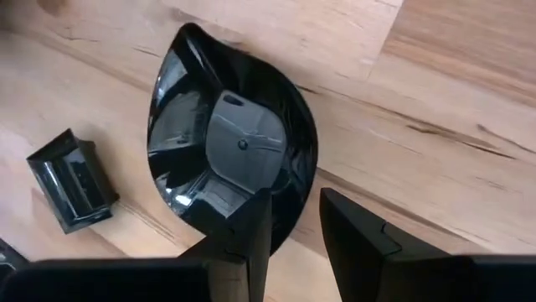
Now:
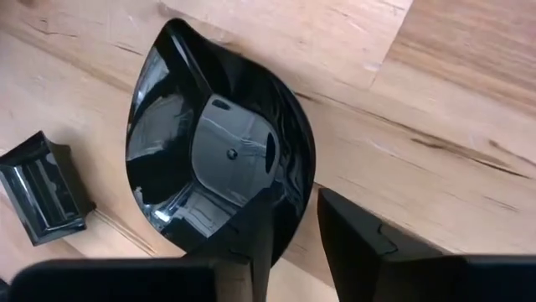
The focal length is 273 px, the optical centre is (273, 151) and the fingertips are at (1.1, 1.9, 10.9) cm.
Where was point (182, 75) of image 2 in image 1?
[198, 73]
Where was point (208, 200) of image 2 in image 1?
[223, 185]
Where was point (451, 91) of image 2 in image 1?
[442, 81]
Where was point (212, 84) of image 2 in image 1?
[223, 81]
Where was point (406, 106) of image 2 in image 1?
[401, 96]
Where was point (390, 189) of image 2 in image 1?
[388, 172]
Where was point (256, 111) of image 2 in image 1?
[264, 104]
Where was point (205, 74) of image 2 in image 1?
[217, 72]
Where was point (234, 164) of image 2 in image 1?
[245, 153]
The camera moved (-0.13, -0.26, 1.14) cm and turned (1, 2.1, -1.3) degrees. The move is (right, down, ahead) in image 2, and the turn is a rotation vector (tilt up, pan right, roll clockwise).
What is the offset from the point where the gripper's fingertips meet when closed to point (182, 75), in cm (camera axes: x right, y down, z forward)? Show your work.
In image 1: (198, 73)
Lens distortion: small
With the camera's turn undone = (198, 73) rotated by (-1, -2.1, 1.3) degrees = (189, 76)
Disparity in x = 189 − 182 = 7 px, too small to triangulate
Depth ≈ 10.4 cm
Right of the camera = (x − centre x) × depth ÷ focal length = (182 − 273) × 10.4 ÷ 273 = -3.5 cm
Down from the camera = (y − centre y) × depth ÷ focal length = (75 − 151) × 10.4 ÷ 273 = -2.9 cm
Offset = (right, down, depth) − fingertips = (-3.5, -2.9, 10.4) − (1.1, 1.9, 10.9) = (-4.6, -4.8, -0.5) cm
Is that point where the fingertips would close? no
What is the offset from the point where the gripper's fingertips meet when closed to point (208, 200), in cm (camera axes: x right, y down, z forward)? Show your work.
In image 1: (223, 185)
Lens distortion: small, but there's too little parallax to triangulate reliably
Depth ≈ 11.3 cm
Right of the camera = (x − centre x) × depth ÷ focal length = (208 − 273) × 11.3 ÷ 273 = -2.7 cm
Down from the camera = (y − centre y) × depth ÷ focal length = (200 − 151) × 11.3 ÷ 273 = 2.0 cm
Offset = (right, down, depth) − fingertips = (-2.7, 2.0, 11.3) − (1.1, 1.9, 10.9) = (-3.8, 0.1, 0.4) cm
Is that point where the fingertips would close? maybe
